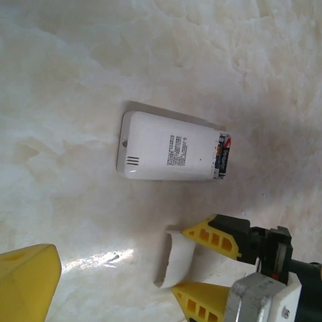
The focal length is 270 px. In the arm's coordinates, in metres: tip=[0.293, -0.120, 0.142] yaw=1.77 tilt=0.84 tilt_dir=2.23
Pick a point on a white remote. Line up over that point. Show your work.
White remote: at (169, 148)
Going straight down, the gripper lands at: (61, 195)
Gap right in the picture ≈ 0.081 m
Gap up in the picture ≈ 0.032 m
Picture right, in the arm's axes = (cos(yaw), sin(yaw)) = (cos(1.77), sin(1.77)) = (-0.198, 0.980)
Picture up, in the arm's axes = (-sin(yaw), cos(yaw)) = (-0.980, -0.198)
Move = gap right × picture right + gap up × picture up = 0.081 × (-0.198, 0.980) + 0.032 × (-0.980, -0.198) = (-0.047, 0.073) m
Target = tip + move = (0.293, -0.120) + (-0.047, 0.073) = (0.246, -0.047) m
Distance to move = √((-0.047)² + 0.073²) = 0.087 m
Lined up before moving (within 0.02 m)? 0.087 ≥ 0.02, so no
